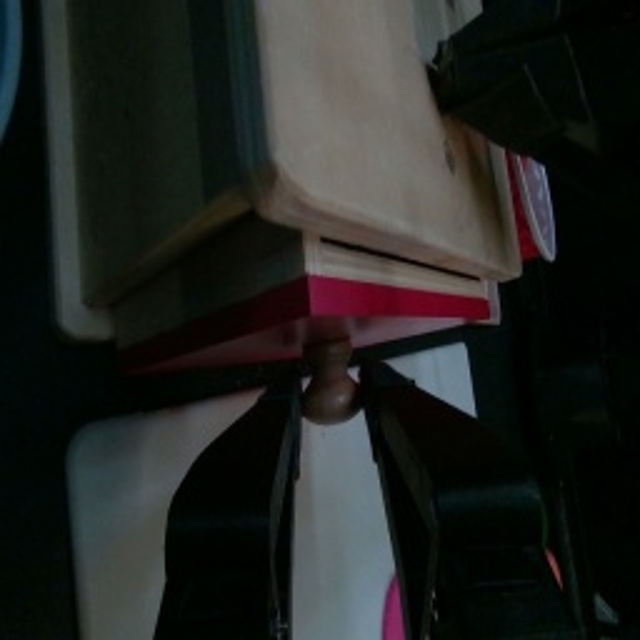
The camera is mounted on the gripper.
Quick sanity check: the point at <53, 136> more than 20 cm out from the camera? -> nope
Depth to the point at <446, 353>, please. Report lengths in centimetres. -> 34.0 cm
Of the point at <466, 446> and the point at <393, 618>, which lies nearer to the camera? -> the point at <466, 446>
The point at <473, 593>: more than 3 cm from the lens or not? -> yep
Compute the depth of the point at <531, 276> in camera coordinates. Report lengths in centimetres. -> 59.1 cm
